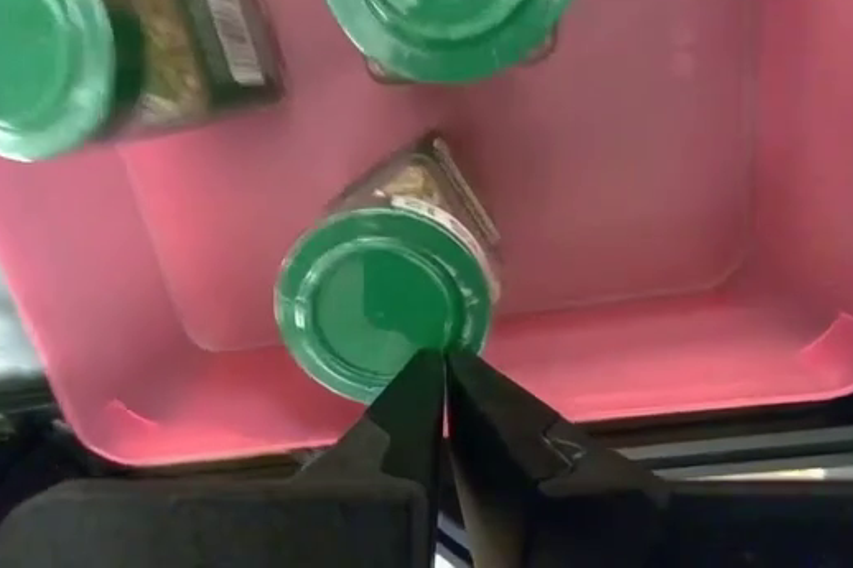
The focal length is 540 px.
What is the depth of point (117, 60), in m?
0.102
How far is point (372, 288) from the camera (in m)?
0.111
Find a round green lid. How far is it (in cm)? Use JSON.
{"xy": [447, 27], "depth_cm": 9.0}
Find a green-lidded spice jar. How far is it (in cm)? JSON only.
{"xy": [51, 63], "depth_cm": 10.1}
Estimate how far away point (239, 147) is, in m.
0.216
